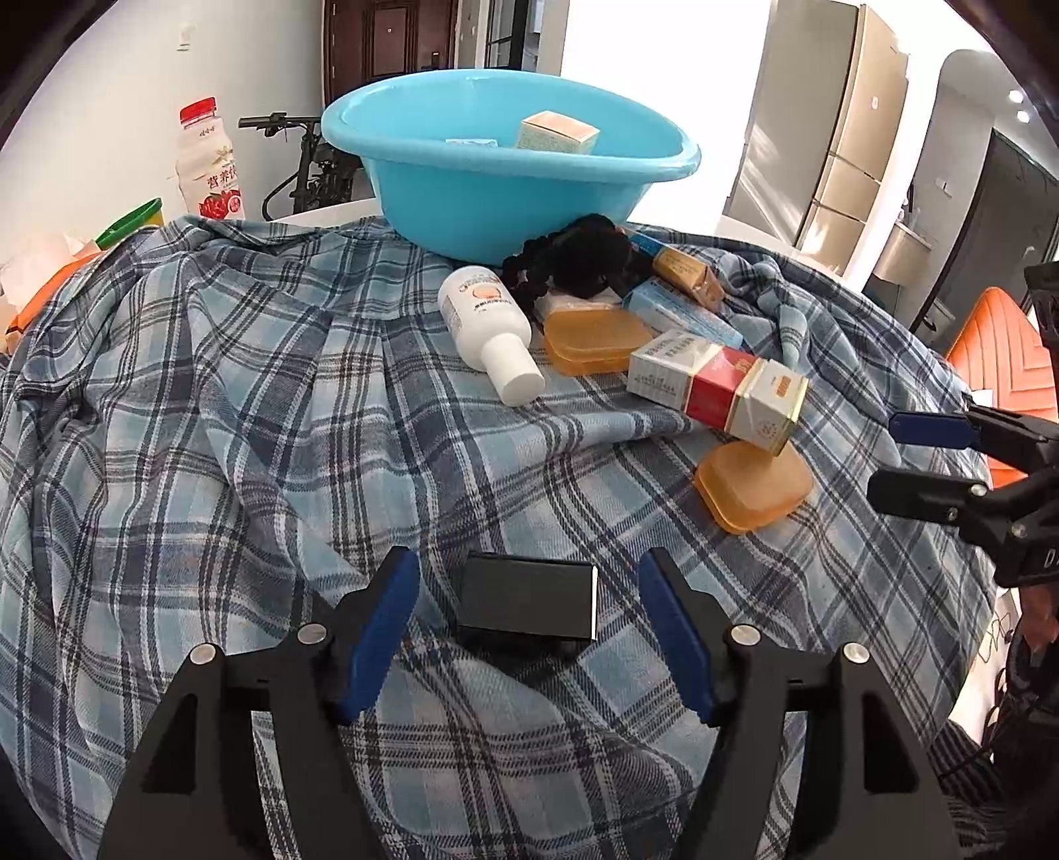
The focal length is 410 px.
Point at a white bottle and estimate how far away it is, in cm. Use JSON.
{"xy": [487, 325], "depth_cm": 18.9}
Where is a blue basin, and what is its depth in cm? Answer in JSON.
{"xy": [504, 166], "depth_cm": 17.2}
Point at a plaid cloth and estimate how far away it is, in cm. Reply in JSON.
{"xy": [265, 430], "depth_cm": 17.0}
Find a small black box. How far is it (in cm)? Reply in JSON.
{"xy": [527, 596], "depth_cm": 11.7}
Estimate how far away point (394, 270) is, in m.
0.285
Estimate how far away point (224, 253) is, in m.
0.216
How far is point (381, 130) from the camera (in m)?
0.269
